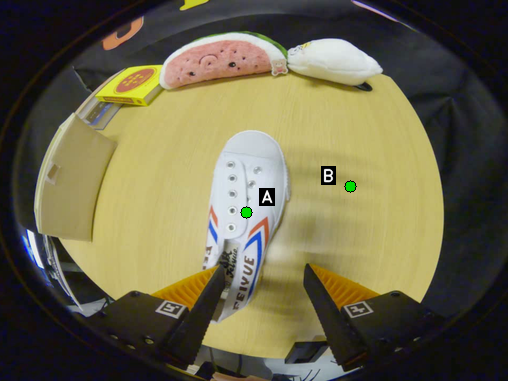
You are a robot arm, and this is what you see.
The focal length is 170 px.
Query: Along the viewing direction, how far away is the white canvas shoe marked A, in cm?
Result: 16.1
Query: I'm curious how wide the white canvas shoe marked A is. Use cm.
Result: 6.7
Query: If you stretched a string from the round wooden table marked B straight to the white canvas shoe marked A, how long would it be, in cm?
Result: 14.1
